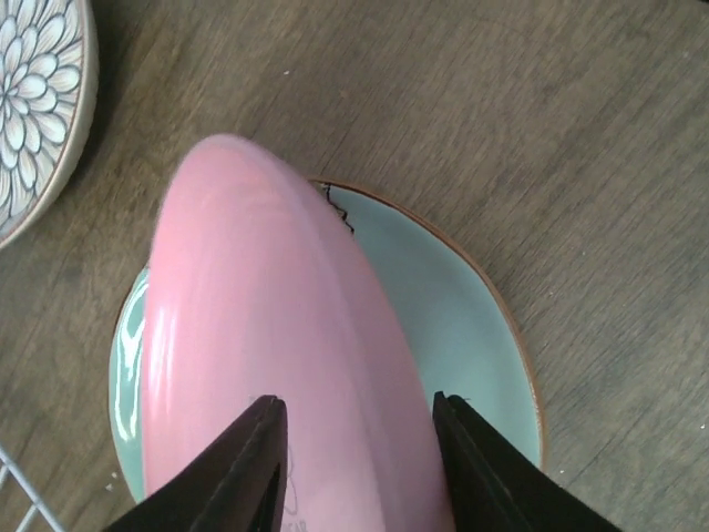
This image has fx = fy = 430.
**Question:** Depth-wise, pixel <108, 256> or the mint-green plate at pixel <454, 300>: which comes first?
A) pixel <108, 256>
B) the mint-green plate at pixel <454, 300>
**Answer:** B

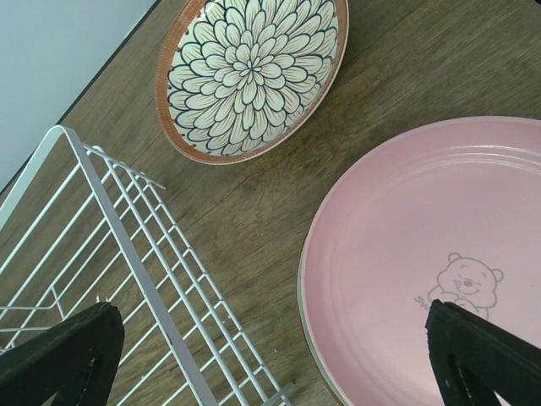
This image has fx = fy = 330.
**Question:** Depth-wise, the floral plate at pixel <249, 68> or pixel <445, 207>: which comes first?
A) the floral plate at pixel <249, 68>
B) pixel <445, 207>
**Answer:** B

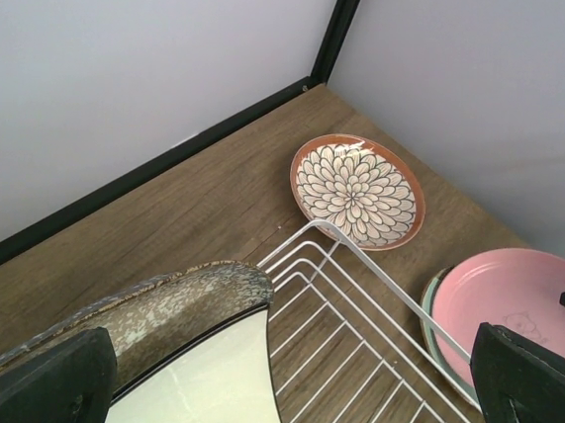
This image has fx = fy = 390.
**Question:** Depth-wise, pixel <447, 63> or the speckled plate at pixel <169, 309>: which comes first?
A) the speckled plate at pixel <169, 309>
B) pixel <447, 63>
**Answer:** A

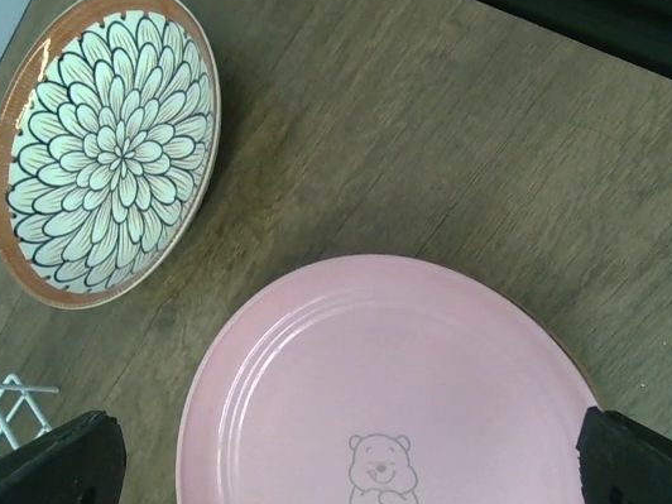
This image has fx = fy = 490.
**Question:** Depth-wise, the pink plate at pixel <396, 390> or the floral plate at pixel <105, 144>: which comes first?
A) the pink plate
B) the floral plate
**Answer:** A

